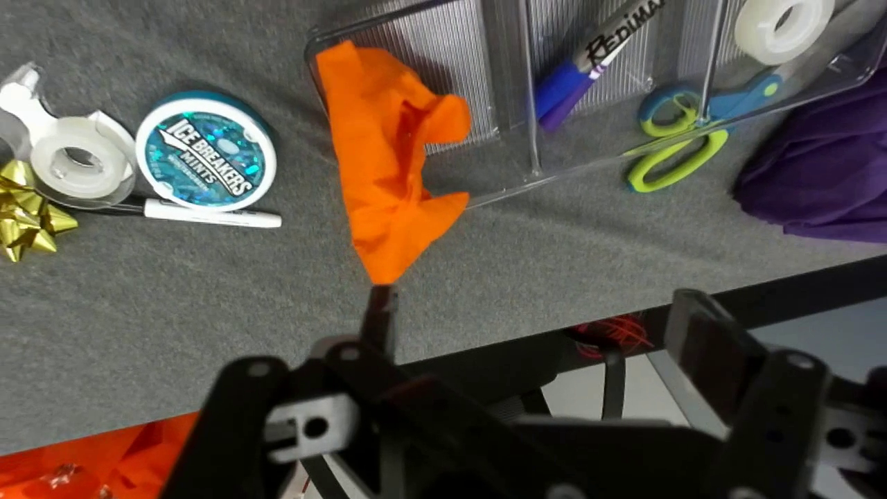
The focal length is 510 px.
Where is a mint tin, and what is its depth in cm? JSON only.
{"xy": [207, 152], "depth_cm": 30.5}
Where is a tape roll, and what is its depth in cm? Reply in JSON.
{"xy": [752, 31], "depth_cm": 33.5}
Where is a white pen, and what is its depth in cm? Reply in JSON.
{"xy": [207, 213], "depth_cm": 34.0}
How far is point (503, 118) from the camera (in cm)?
35.5
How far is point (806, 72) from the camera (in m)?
0.383
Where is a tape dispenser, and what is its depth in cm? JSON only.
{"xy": [45, 118], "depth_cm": 28.2}
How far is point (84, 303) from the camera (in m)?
0.379
